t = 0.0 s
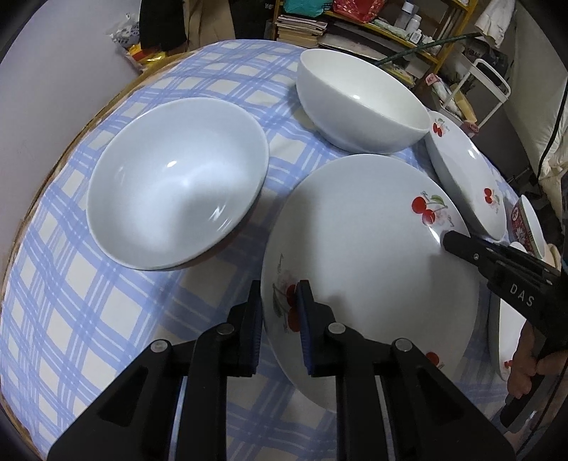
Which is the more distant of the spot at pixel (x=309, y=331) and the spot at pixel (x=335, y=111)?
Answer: spot at pixel (x=335, y=111)
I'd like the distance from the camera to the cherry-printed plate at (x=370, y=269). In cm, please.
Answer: 15.2
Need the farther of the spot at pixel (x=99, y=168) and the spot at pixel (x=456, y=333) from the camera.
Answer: spot at pixel (x=456, y=333)
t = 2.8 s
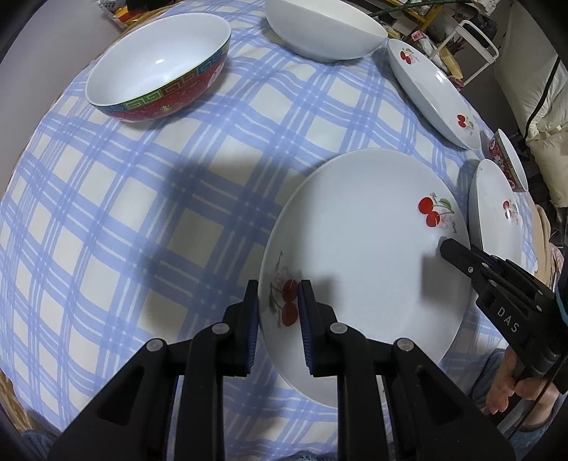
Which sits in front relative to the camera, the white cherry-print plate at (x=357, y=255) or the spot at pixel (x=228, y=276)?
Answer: spot at pixel (x=228, y=276)
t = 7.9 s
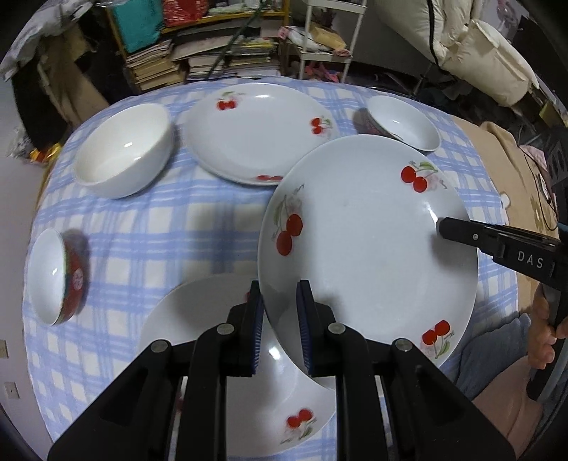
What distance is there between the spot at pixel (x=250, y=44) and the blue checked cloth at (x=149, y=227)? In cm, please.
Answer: 90.0
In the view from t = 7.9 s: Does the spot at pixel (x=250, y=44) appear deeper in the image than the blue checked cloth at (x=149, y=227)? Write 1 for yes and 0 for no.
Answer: 1
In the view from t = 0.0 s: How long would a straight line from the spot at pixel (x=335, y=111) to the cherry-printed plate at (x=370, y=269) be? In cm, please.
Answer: 11.9
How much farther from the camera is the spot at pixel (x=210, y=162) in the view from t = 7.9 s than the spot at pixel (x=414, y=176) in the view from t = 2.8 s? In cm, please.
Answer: 7.6
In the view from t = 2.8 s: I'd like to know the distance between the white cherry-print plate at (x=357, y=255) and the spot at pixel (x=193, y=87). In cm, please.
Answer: 16.1
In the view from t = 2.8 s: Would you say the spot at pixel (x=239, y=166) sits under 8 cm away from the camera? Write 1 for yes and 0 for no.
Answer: 0
